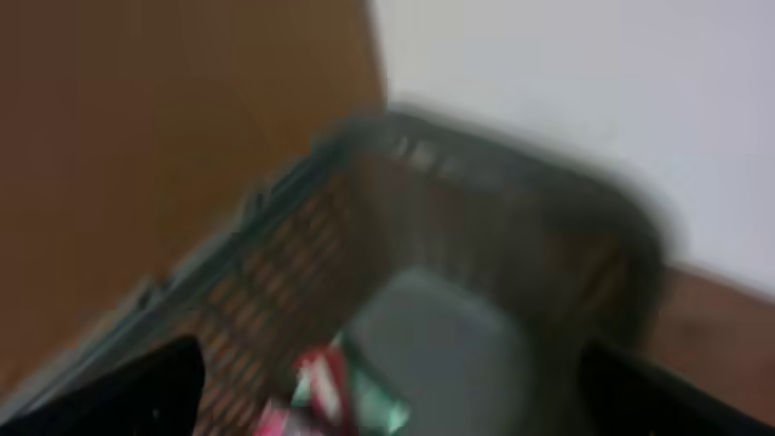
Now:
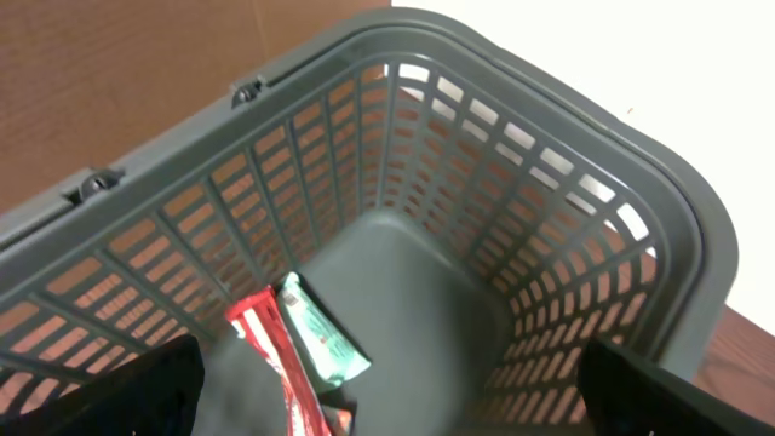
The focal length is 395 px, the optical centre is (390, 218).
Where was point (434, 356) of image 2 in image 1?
[469, 397]
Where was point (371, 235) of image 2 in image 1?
[399, 293]
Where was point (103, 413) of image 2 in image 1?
on the gripper
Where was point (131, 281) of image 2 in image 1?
hidden
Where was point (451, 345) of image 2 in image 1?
[484, 385]
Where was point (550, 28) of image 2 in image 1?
[515, 84]
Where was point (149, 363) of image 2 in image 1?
on the gripper
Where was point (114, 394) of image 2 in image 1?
on the gripper
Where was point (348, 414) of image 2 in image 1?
out of view
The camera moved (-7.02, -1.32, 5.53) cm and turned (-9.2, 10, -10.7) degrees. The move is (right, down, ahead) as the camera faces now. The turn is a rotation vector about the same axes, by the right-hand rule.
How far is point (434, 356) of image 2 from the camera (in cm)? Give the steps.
Same point in image 1: (469, 397)
Lens distortion: small
With the camera's turn undone = (469, 397) rotated by (9.2, -10, 10.7) degrees = (370, 328)
Parallax in x = 370 − 434 = -64 px
Pixels from centre = 370 − 390 = -20 px
Depth = (focal length × move right − pixels from centre × move ahead) ÷ parallax = (395 × (-7.02) − (-20) × 5.53) ÷ (-64) = (-2772.9 − (-110.6)) ÷ (-64) = -2662.3 ÷ (-64) = 41.6 cm
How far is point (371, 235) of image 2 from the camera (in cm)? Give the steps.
Same point in image 1: (399, 293)
Lens distortion: small
With the camera's turn undone = (399, 293) rotated by (9.2, -10, 10.7) degrees = (322, 223)
Parallax in x = 322 − 371 = -49 px
Pixels from centre = 322 − 390 = -68 px
Depth = (focal length × move right − pixels from centre × move ahead) ÷ parallax = (395 × (-7.02) − (-68) × 5.53) ÷ (-49) = (-2772.9 − (-376.04)) ÷ (-49) = -2396.86 ÷ (-49) = 48.9 cm
